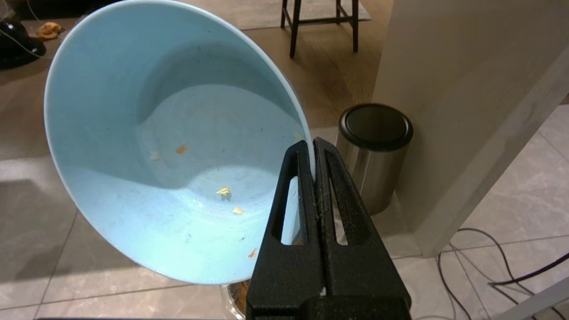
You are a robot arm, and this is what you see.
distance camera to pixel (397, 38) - 92.8 centimeters
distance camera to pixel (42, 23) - 202.1 centimeters
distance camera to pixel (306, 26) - 199.5 centimeters
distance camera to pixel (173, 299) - 84.4 centimeters
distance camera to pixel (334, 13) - 208.2 centimeters
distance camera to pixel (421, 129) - 83.6 centimeters
